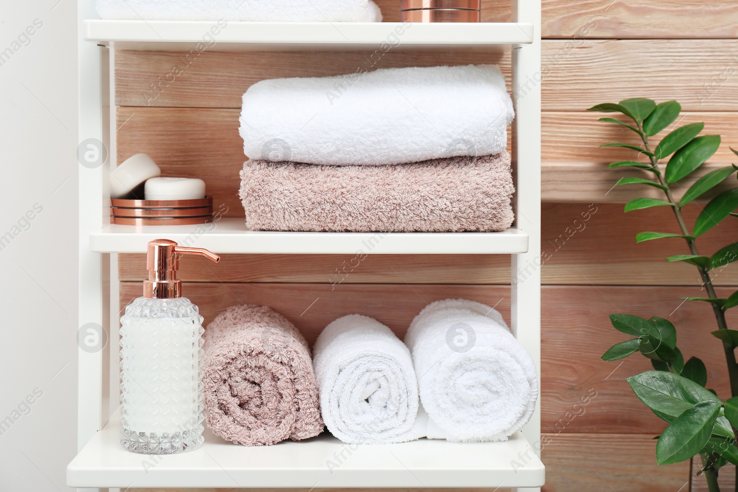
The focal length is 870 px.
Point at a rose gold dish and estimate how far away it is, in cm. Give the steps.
Position in the image: (161, 204)
Endpoints: (110, 204), (212, 203)
Size in pixels = sqrt((212 - 110)**2 + (204 - 203)**2) = 102 px
Physical size ~ 10.0 cm
Depth = focal length * physical size / size in pixels = 870 * 10.0 / 102 = 85.3 cm
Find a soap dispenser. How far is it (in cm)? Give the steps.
Position in the image: (162, 360)
Endpoints: (158, 453), (166, 239)
Size in pixels = sqrt((166 - 158)**2 + (453 - 239)**2) = 214 px
Physical size ~ 19.0 cm
Depth = focal length * physical size / size in pixels = 870 * 19.0 / 214 = 77.2 cm
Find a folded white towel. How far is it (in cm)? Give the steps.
Position in the image: (378, 115)
Endpoints: (241, 125), (511, 109)
Size in pixels = sqrt((511 - 241)**2 + (125 - 109)**2) = 270 px
Physical size ~ 24.7 cm
Depth = focal length * physical size / size in pixels = 870 * 24.7 / 270 = 79.6 cm
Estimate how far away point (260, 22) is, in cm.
77.8
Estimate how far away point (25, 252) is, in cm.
97.1
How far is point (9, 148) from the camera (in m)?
0.960
